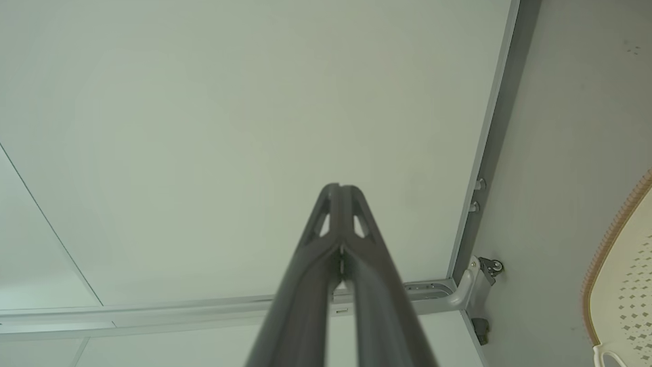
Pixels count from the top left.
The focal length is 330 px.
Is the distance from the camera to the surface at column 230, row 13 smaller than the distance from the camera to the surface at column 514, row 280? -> yes
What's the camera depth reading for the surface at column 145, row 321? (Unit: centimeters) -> approx. 105.4 cm
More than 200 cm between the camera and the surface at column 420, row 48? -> no
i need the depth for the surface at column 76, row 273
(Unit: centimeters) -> approx. 100.7 cm
